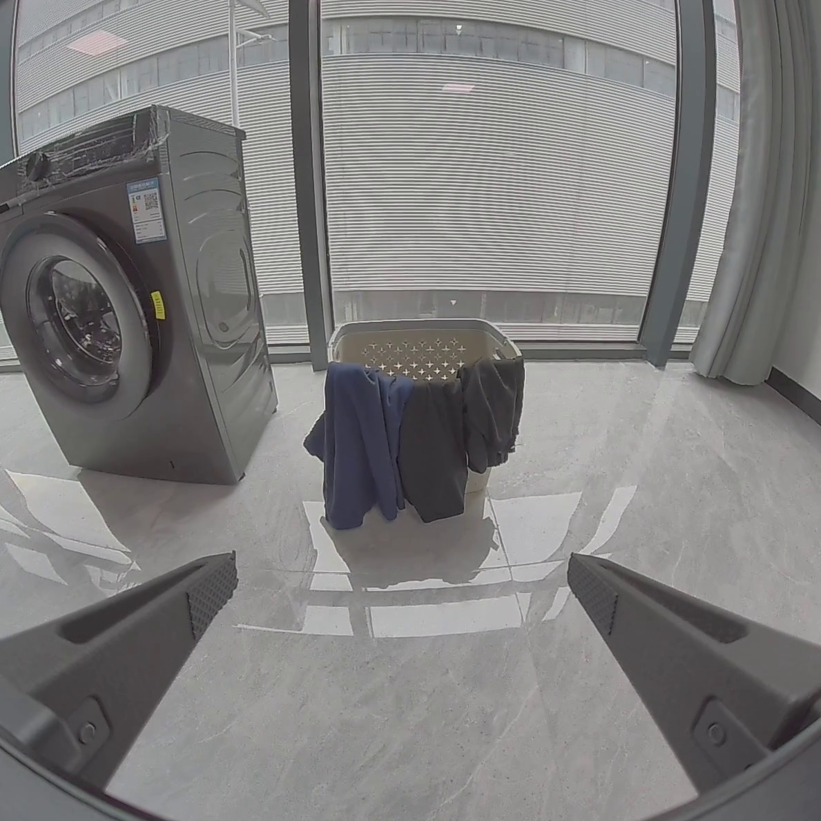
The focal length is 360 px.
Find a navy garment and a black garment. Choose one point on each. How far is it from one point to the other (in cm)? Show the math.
Navy garment: pixel (358, 431), depth ≈ 65.5 cm
Black garment: pixel (431, 456), depth ≈ 67.1 cm
Difference in the image plane ≈ 14.6 cm
Depth difference = 67.1 - 65.5 = 1.6 cm
Total distance = √(difference in the image plane² + depth difference²) = √(14.6² + 1.6²) = 14.7 cm
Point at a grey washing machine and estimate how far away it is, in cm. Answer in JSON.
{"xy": [118, 250], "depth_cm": 53.4}
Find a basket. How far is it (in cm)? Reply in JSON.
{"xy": [426, 350], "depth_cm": 90.1}
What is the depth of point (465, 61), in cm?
100.8
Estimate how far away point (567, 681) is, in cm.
44.1
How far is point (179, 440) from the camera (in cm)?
76.9
